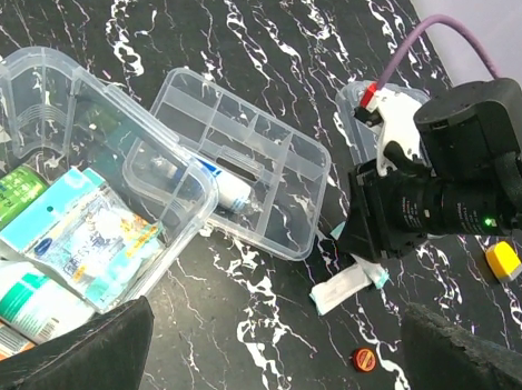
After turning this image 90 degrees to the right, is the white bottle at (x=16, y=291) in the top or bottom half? top
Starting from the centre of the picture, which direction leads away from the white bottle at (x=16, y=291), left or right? right
